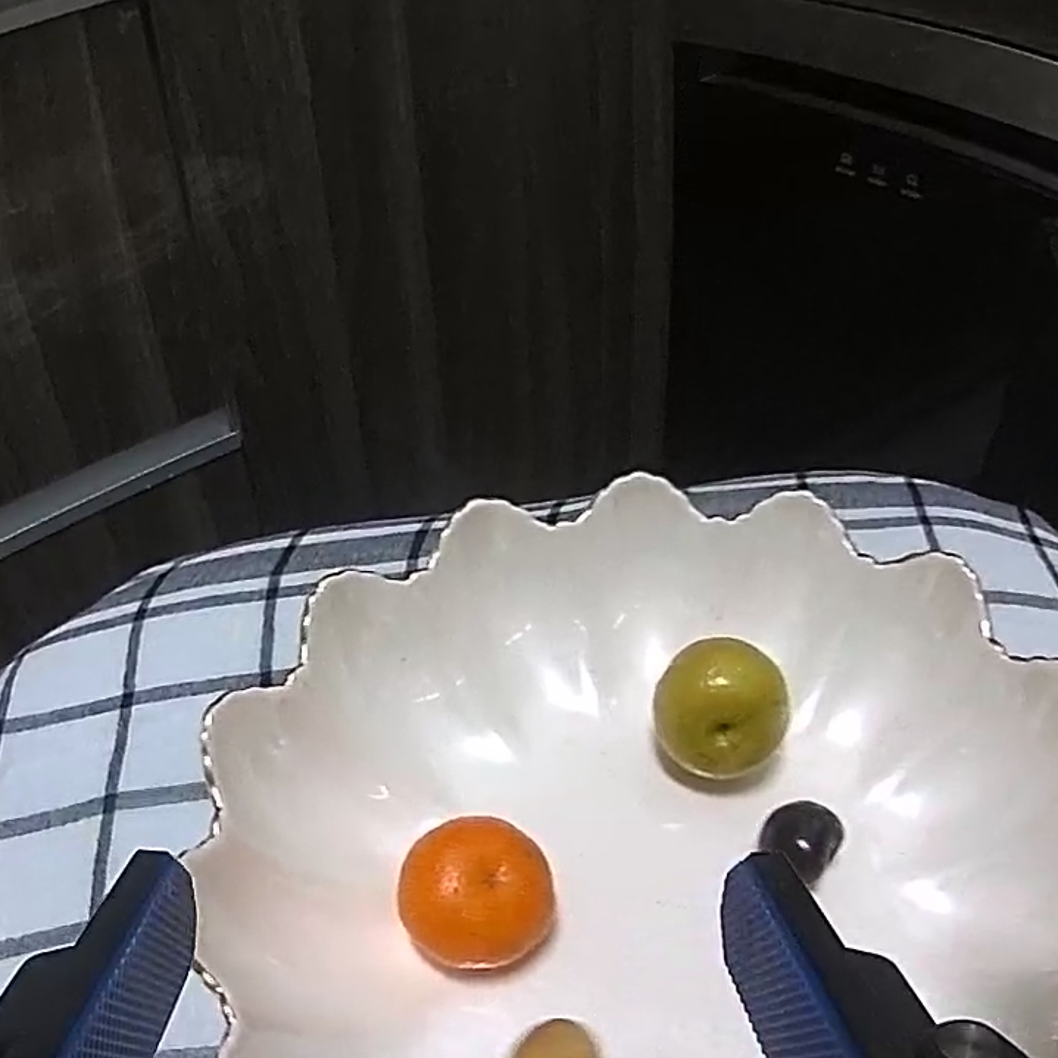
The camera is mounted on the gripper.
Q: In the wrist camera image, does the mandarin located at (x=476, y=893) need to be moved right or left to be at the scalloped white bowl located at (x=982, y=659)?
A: Right
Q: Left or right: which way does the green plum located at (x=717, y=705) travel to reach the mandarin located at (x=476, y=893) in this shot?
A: Left
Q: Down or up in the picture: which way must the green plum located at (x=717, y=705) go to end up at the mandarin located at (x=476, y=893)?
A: Down
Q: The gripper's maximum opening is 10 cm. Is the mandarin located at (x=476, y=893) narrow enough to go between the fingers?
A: Yes
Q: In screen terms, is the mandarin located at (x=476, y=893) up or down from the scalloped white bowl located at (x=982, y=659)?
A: Down
